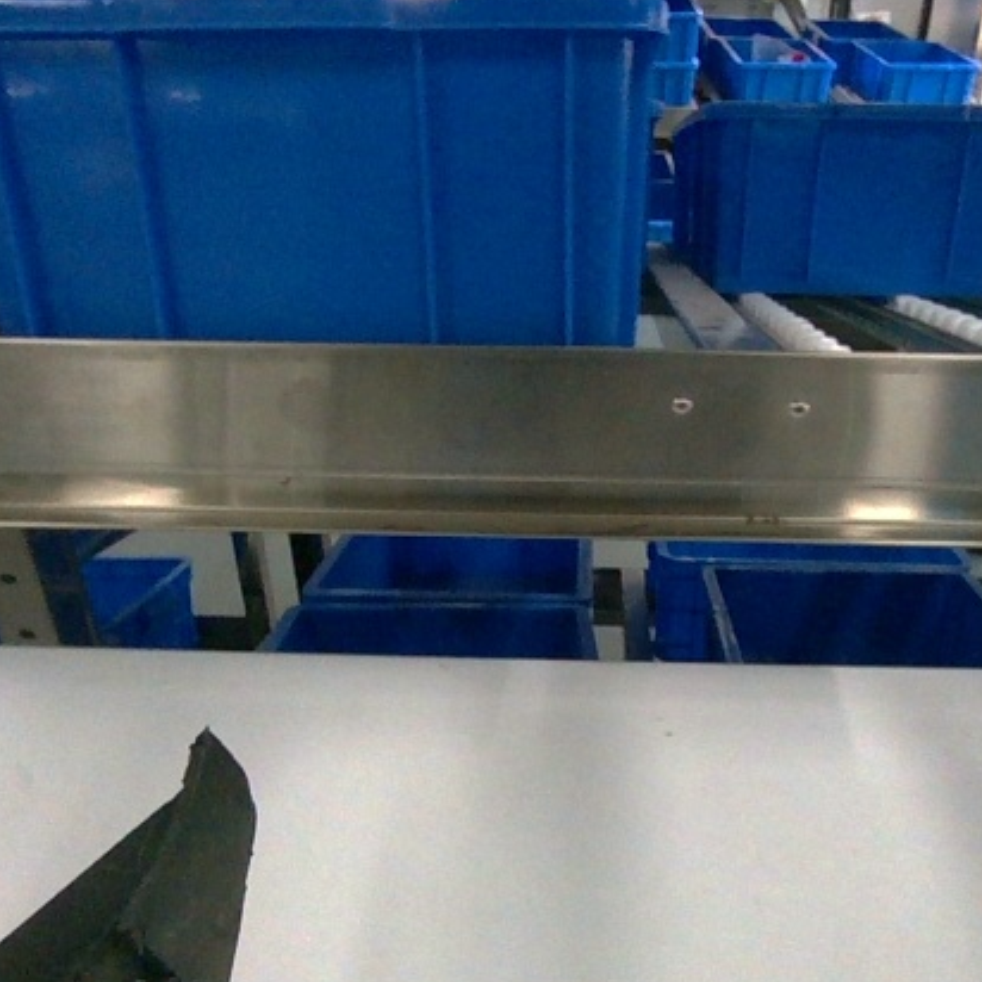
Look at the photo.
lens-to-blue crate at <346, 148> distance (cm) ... 43.4
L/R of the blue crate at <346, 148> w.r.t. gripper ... left
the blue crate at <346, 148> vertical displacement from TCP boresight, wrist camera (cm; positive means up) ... 1.6
